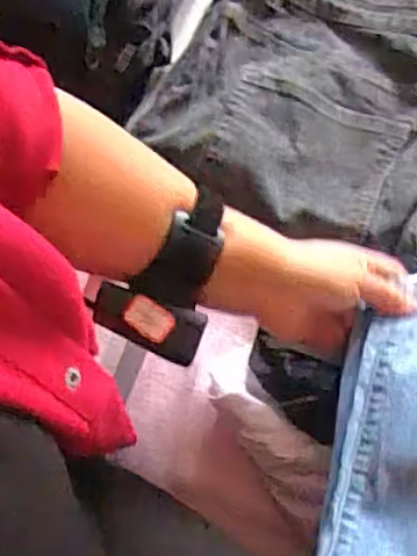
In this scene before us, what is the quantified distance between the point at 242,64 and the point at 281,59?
0.040 meters

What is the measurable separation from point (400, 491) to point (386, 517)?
18mm

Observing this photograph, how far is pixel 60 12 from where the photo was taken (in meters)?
0.555

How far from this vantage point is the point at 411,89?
0.652 meters

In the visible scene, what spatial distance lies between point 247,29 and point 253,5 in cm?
2.5

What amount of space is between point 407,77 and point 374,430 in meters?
0.362

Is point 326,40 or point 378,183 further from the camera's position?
point 326,40

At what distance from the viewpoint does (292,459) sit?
50.5cm

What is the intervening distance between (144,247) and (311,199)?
0.736 ft

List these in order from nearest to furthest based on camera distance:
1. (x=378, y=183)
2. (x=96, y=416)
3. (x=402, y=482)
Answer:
(x=96, y=416)
(x=402, y=482)
(x=378, y=183)

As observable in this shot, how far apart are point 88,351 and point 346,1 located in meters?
0.505

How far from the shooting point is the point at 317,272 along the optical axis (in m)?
0.468

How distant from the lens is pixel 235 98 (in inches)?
24.86

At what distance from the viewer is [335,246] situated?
48.7cm

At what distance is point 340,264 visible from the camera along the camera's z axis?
0.474 metres

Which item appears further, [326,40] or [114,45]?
[326,40]

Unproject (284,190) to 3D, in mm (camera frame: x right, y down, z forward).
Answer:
(64, -73, 604)

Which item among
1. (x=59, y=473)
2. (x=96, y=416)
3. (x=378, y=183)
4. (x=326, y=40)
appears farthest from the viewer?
(x=326, y=40)

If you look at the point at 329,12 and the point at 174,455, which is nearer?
the point at 174,455

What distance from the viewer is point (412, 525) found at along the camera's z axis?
0.410 meters

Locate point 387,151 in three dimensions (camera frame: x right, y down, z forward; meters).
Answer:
(0.157, -0.111, 0.628)

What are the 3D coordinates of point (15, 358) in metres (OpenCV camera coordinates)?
(-0.075, 0.031, 0.277)

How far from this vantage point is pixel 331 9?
0.686 meters
